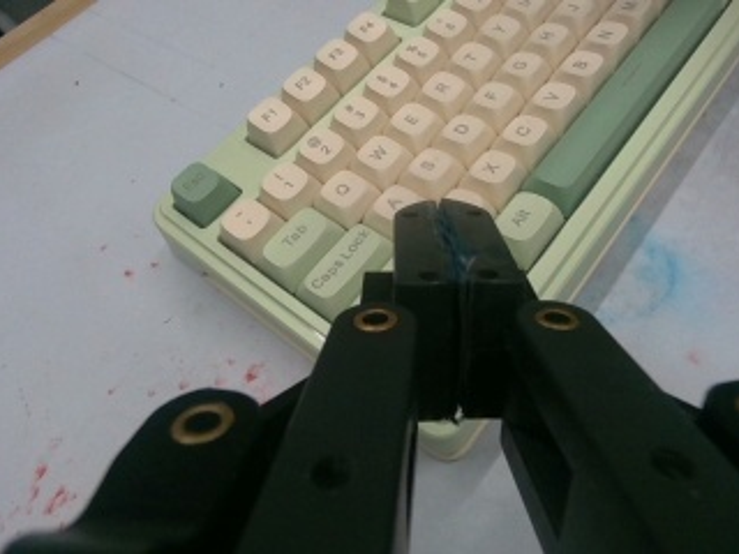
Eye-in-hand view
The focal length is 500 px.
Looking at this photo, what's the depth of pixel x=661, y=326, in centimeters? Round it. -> Approximately 15 centimeters.
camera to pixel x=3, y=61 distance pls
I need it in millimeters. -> Approximately 401 millimeters.
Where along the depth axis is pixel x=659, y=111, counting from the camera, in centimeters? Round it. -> Approximately 17 centimeters.
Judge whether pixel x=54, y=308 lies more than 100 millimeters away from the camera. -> Yes.
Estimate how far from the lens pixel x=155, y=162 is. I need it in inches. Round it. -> Approximately 10 inches.
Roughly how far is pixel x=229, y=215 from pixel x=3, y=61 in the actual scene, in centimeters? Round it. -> Approximately 35 centimeters.
